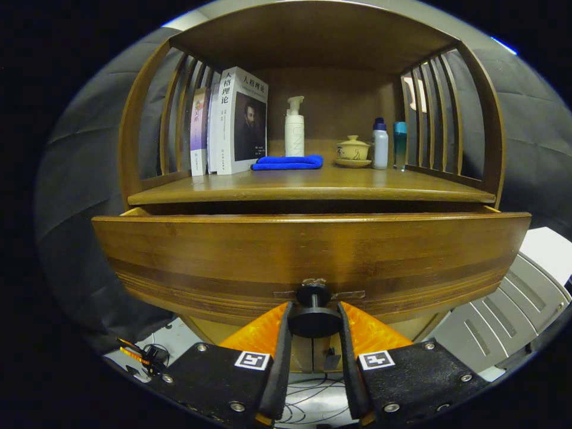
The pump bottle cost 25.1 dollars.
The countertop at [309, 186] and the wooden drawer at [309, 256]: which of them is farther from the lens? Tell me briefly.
That's the countertop.
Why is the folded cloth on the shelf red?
It's blue, not red.
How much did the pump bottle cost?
The pump bottle cost 25.1 dollars.
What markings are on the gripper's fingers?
Each side has a black and white square marker.
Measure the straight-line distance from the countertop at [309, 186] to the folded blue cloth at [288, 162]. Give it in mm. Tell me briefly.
198 millimeters or so.
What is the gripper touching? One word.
Knob
